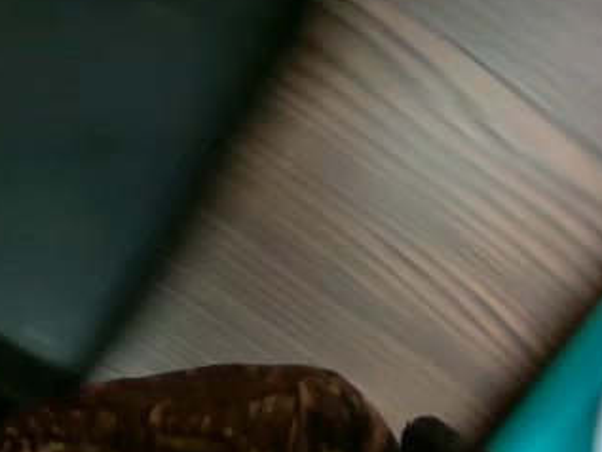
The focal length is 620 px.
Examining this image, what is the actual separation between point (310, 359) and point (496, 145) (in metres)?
0.09

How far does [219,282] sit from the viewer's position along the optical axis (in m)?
0.19

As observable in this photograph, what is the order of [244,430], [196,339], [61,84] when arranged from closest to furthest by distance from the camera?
[244,430] < [61,84] < [196,339]

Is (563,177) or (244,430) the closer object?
(244,430)

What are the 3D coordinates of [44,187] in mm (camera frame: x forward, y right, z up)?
(181, -79, 12)

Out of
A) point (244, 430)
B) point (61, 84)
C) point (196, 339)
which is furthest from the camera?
point (196, 339)

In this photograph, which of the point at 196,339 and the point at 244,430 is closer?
the point at 244,430

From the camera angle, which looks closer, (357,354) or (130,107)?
(130,107)

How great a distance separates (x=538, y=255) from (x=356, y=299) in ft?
0.18

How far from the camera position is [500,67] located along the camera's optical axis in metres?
0.18

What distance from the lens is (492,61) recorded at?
0.18 m

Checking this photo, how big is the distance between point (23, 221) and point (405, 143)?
4.67 inches

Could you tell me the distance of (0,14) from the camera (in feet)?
0.56

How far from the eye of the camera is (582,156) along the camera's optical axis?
0.614ft

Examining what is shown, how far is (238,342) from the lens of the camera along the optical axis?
198 millimetres

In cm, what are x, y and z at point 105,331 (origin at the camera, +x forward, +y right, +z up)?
(19.4, -6.4, -3.5)

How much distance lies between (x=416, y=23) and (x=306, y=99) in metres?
0.04

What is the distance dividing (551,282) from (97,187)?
0.14 meters

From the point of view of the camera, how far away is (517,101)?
0.18 metres

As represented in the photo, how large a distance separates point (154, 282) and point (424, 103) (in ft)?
0.32

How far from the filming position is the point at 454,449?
84mm

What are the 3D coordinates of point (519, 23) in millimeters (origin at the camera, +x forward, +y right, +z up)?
(178, 58, 55)

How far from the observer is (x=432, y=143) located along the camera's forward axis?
7.27 inches
